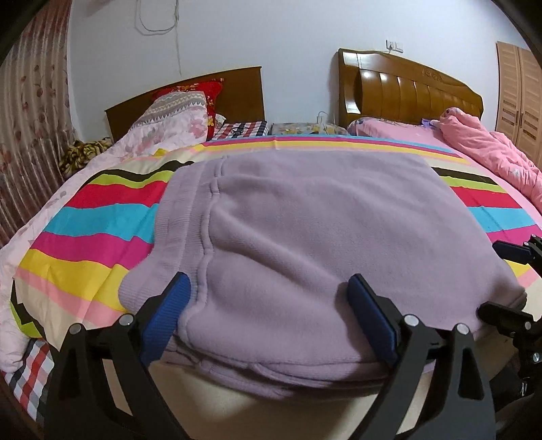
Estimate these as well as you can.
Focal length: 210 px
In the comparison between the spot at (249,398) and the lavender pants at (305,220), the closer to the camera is the spot at (249,398).
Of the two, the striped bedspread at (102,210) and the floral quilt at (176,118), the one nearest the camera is the striped bedspread.
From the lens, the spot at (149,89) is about 51 in away.
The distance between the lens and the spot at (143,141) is 43 in.
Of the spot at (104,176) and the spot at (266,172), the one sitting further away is the spot at (104,176).
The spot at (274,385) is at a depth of 3 in.
